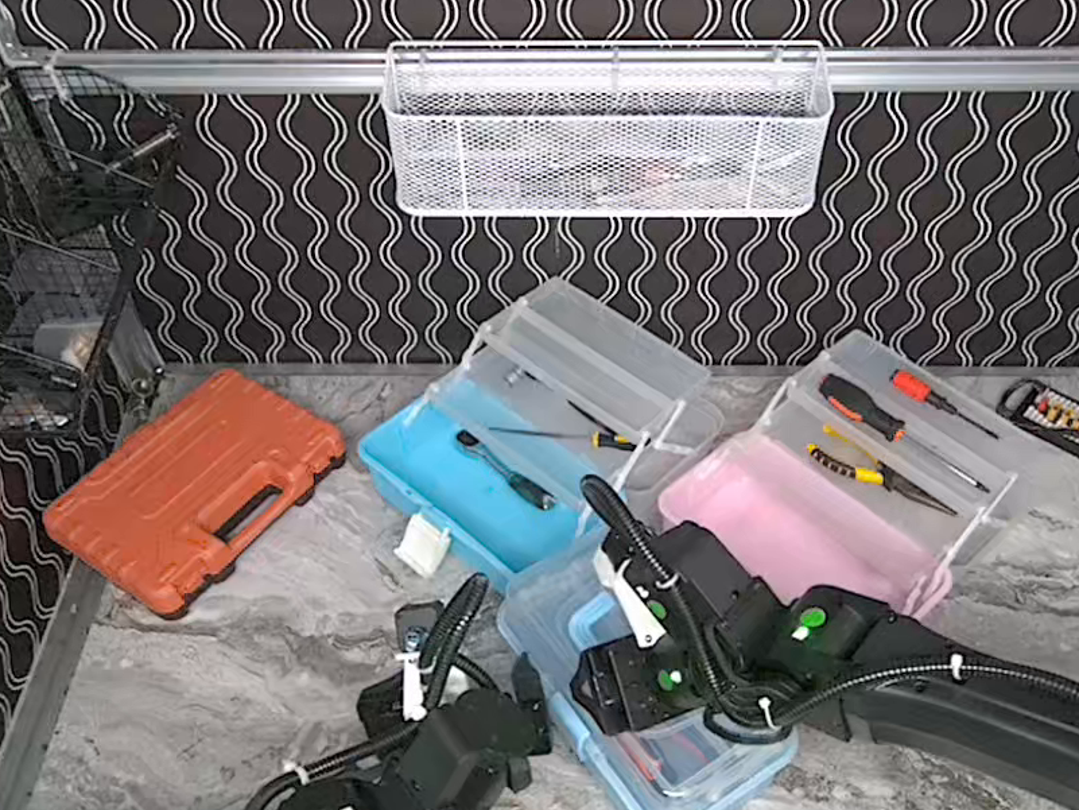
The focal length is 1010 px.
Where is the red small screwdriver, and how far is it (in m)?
(916, 387), 1.047 m
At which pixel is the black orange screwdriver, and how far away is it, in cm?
(856, 403), 102.3 cm
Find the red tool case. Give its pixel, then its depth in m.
(159, 518), 1.027 m
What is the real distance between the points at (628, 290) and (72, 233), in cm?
58.5
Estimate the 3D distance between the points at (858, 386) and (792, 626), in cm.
48.8
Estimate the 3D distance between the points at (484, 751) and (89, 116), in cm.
78.8
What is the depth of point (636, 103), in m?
0.603
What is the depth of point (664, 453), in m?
1.044
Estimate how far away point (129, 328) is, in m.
1.188
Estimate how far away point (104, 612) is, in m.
1.022
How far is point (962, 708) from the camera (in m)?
0.525
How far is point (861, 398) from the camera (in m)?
1.025
